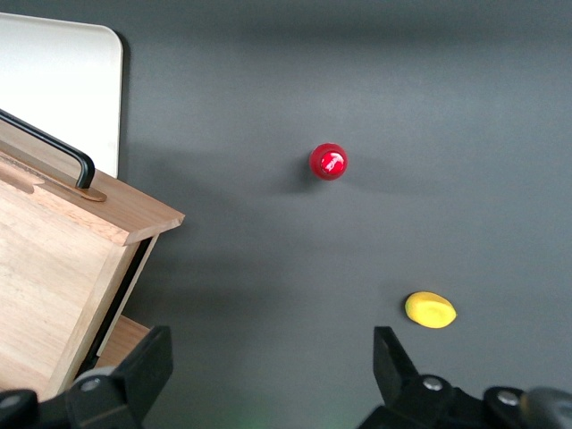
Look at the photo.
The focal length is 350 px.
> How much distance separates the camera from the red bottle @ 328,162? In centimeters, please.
42.0 cm
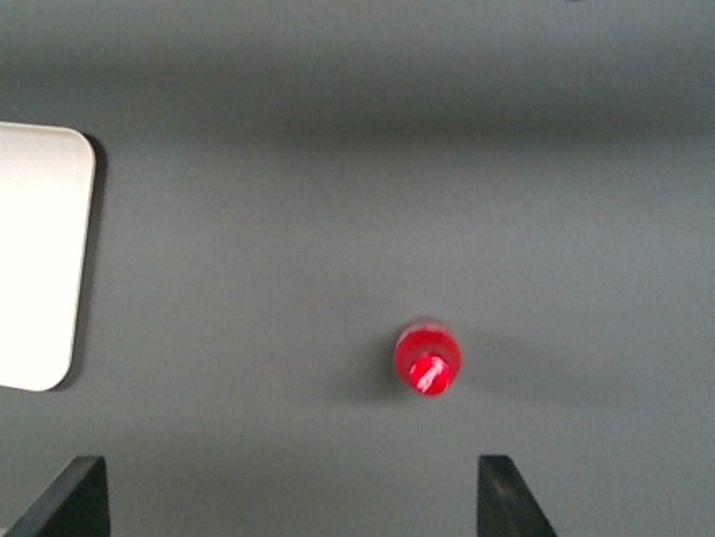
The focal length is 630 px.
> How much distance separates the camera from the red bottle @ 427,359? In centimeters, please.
43.5 cm
